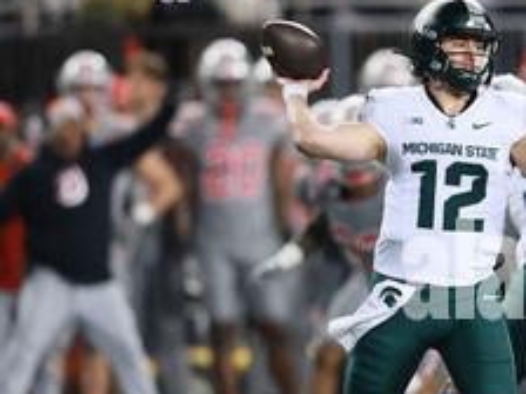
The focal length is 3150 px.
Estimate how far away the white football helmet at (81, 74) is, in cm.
2000.0
